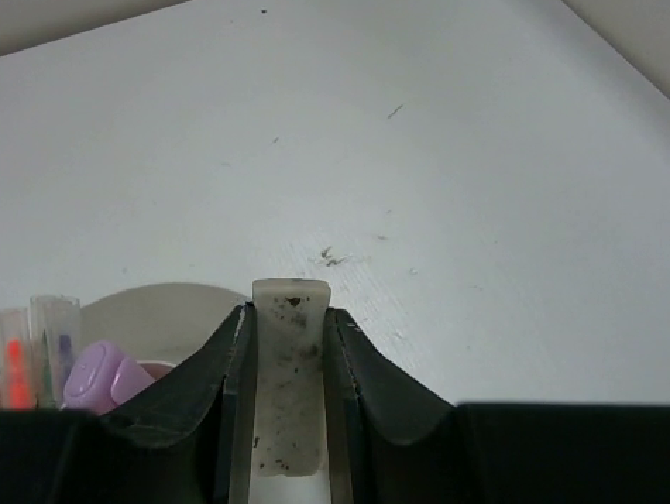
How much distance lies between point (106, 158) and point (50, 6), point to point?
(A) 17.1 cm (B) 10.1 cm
(A) 17.1 cm
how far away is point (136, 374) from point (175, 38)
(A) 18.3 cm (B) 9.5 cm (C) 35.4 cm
(C) 35.4 cm
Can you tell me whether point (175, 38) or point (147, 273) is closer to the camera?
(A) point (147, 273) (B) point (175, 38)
(A) point (147, 273)
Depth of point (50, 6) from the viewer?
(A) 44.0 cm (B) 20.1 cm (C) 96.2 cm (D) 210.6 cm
(A) 44.0 cm
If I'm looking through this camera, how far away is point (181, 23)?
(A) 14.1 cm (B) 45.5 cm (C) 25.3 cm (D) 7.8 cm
(B) 45.5 cm
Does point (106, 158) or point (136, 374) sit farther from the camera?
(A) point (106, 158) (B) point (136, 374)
(A) point (106, 158)
